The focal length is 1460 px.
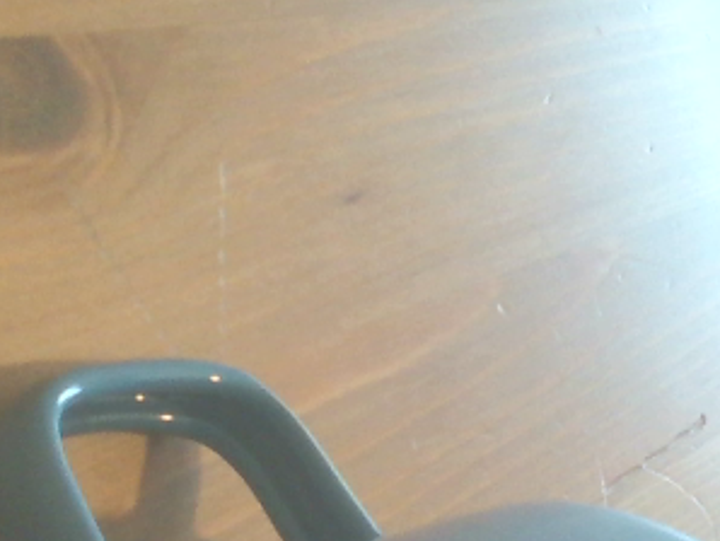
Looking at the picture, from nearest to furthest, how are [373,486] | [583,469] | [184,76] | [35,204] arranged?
[35,204]
[184,76]
[373,486]
[583,469]

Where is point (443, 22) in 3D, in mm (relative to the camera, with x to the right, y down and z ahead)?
(14, -42, 243)

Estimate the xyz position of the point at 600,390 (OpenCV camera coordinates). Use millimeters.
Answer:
(44, 22, 268)

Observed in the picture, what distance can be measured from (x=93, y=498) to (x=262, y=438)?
2.3 cm

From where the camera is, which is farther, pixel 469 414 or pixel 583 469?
pixel 583 469

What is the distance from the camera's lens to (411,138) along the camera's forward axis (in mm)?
232

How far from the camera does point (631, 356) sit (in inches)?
10.95

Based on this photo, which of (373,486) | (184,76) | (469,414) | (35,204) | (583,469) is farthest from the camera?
(583,469)

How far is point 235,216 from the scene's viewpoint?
19.9 centimetres

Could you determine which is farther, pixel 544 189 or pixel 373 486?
pixel 544 189

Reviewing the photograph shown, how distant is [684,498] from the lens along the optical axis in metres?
0.287

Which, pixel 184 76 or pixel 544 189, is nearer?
pixel 184 76

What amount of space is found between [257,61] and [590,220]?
9.1cm

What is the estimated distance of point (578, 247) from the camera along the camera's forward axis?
0.268 m

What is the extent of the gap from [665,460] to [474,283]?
68mm

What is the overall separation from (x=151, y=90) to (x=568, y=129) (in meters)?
0.105

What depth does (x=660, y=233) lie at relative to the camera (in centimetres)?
29.4

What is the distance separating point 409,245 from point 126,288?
0.059 m

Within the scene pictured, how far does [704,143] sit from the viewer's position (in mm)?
314

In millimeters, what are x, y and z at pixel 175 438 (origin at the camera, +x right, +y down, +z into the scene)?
(-23, 21, 185)

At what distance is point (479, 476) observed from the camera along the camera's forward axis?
23.6cm

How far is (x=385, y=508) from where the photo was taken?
0.217 m

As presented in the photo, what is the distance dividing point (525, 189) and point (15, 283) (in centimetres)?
11.2
